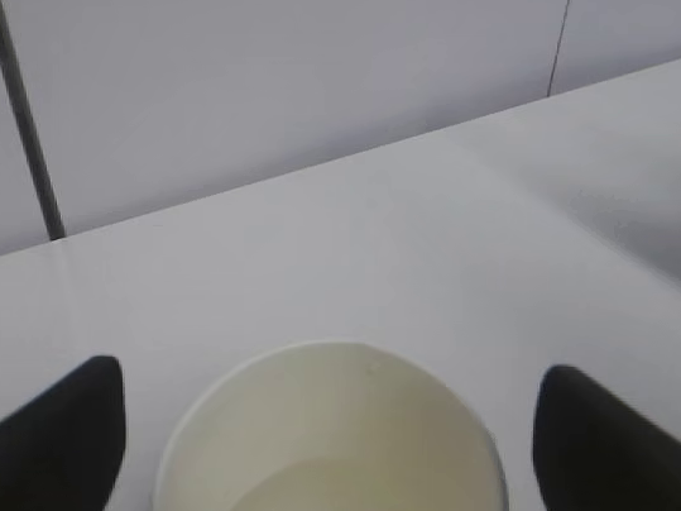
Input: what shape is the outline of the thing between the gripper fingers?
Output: Rounded, roughly circular
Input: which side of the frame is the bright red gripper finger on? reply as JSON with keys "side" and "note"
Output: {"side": null, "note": "No gripper finger is red; both are black, one on the left and one on the right."}
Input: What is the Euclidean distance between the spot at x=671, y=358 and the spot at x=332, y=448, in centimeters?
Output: 17.4 cm.
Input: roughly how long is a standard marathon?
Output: About 42.2 km
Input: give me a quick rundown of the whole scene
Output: A pale cream, rounded object sits at the bottom of the view on a plain white surface, with a dark gripper finger on either side. Behind the surface is a light grey backdrop with a dark vertical strip on the left and a thin dark line near the top right. There's a soft shadow on the right side of the surface.
